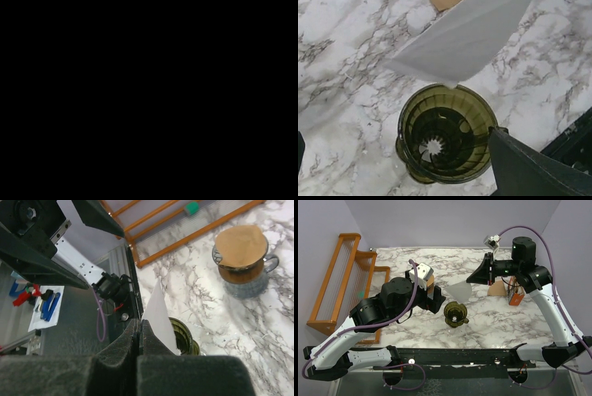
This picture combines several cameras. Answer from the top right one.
**Question:** Tell me if the tool tip is pointed at the filter at [472, 31] with no more than 2 centimeters of miss.
**Answer:** no

**Question:** Give the horizontal offset in the image from the fingertips to the dripper at [447, 132]. (Unit: cm) Digits only. Use signs: + is left.
**Answer:** -5

**Question:** How far ahead of your fingertips is the dripper at [447, 132], counting only the way the gripper faces? (Unit: cm) Digits only.
**Answer:** 13

**Question:** Tell me how far into the scene the filter at [472, 31] sits, measured from the camera. (Unit: cm) Digits only.
**Answer:** 21

